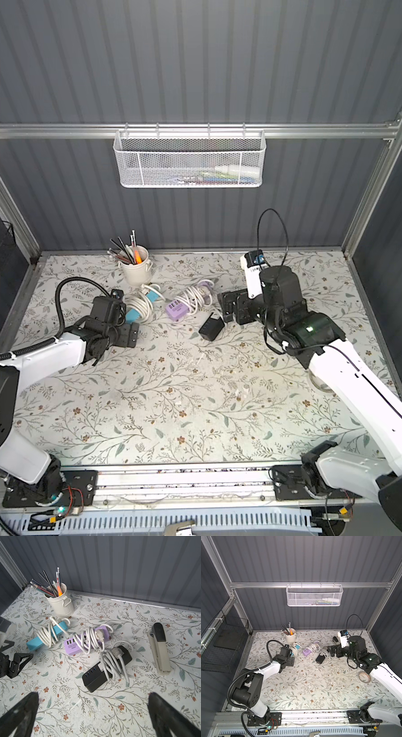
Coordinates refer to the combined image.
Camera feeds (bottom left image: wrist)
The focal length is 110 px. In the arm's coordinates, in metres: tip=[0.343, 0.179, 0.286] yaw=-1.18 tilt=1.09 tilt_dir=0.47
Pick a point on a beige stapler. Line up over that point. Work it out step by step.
Beige stapler: at (159, 649)
Spot straight below the gripper: (108, 714)
Gap right in the picture ≈ 0.165 m
Gap up in the picture ≈ 0.152 m
Picture right, in the arm's axes = (cos(yaw), sin(yaw)) = (cos(-1.18), sin(-1.18)) = (0.381, -0.925)
Picture up, in the arm's axes = (-sin(yaw), cos(yaw)) = (0.925, 0.381)
Move = gap right * picture right + gap up * picture up = 0.165 * (0.381, -0.925) + 0.152 * (0.925, 0.381) = (0.203, -0.095) m
Goal = tip + move = (0.343, 0.179) + (0.203, -0.095) = (0.546, 0.084) m
Distance to move = sqrt(0.203^2 + (-0.095)^2) = 0.224 m
Lined up already (within 0.02 m)? 0.224 >= 0.02, so no
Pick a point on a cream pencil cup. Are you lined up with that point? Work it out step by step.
Cream pencil cup: at (60, 603)
Spot straight below the gripper: (108, 714)
Gap right in the picture ≈ -0.167 m
Gap up in the picture ≈ 0.342 m
Picture right, in the arm's axes = (cos(yaw), sin(yaw)) = (cos(-1.18), sin(-1.18)) = (0.381, -0.925)
Picture up, in the arm's axes = (-sin(yaw), cos(yaw)) = (0.925, 0.381)
Move = gap right * picture right + gap up * picture up = -0.167 * (0.381, -0.925) + 0.342 * (0.925, 0.381) = (0.253, 0.285) m
Goal = tip + move = (0.343, 0.179) + (0.253, 0.285) = (0.596, 0.464) m
Distance to move = sqrt(0.253^2 + 0.285^2) = 0.381 m
Lined up (within 0.02 m)? 0.381 >= 0.02, so no
